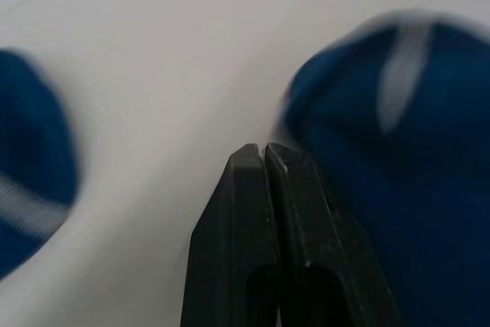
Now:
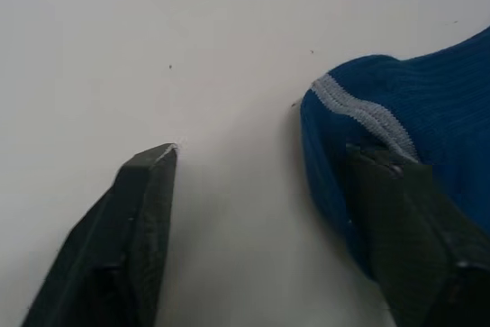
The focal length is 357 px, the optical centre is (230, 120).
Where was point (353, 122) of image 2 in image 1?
moved
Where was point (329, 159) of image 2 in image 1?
moved
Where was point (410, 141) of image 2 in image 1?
moved
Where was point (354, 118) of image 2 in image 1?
moved
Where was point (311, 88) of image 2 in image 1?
moved
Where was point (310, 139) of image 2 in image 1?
moved
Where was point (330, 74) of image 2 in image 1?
moved
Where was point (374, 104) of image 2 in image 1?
moved
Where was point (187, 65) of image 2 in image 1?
out of view
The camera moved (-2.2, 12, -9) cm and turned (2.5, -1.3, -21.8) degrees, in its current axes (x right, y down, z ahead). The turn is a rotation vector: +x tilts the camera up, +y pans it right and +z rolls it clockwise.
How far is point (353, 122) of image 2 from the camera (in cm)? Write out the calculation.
Same point in image 1: it moved, so can't triangulate
Estimated depth ≈ 9.4 cm
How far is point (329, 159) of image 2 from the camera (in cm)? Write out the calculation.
Same point in image 1: it moved, so can't triangulate
Estimated depth ≈ 9.4 cm
